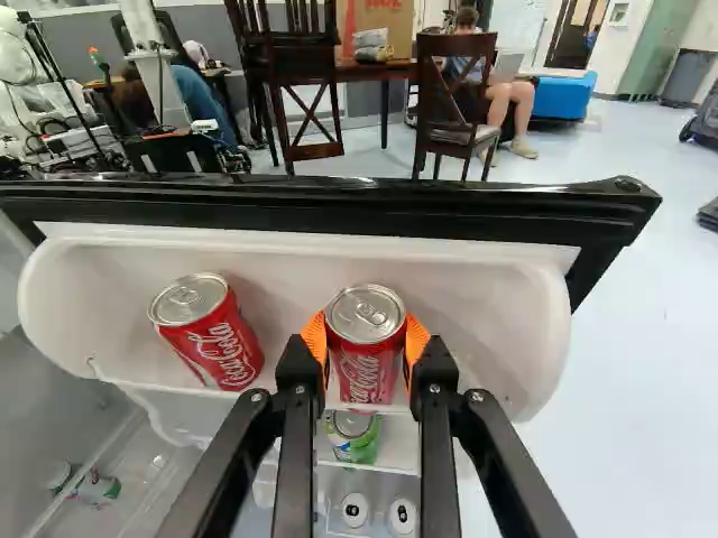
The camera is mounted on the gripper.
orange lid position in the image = no orange lid in view
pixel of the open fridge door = (337, 209)
